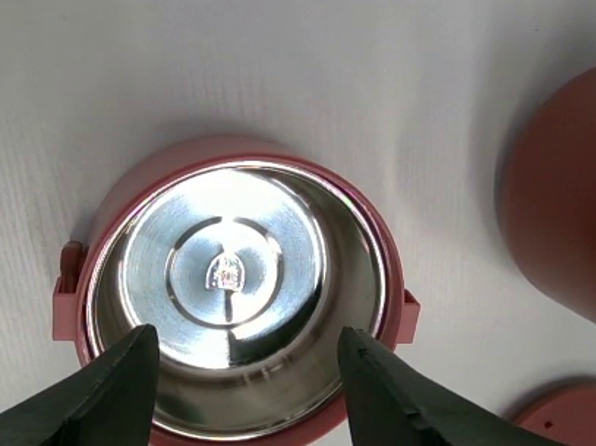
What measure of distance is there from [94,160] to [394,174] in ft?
0.510

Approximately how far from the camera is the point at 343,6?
0.929 ft

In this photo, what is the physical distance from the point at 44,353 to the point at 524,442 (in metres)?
0.265

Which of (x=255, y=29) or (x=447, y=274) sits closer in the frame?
(x=255, y=29)

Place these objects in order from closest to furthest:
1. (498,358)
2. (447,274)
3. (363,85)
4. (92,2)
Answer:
(92,2)
(363,85)
(447,274)
(498,358)

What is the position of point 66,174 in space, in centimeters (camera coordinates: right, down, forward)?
(-10.9, -2.3, 26.5)

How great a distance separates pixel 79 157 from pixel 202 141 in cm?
5.9

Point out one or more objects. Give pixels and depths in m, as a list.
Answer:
- tray [230,445]: 0.261 m

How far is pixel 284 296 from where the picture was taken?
12.18 inches

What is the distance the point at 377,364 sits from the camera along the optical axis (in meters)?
0.114

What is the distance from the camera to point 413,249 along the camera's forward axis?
33.0 centimetres

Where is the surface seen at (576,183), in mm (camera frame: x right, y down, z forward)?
(126, -17, 268)

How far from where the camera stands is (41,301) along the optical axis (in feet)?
0.907

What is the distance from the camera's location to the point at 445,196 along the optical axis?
32.7cm

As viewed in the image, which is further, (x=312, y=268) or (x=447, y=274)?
(x=447, y=274)

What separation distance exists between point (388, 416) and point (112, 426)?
0.049 metres

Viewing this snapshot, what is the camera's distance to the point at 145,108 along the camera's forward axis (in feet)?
0.881

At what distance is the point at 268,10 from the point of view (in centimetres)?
27.4
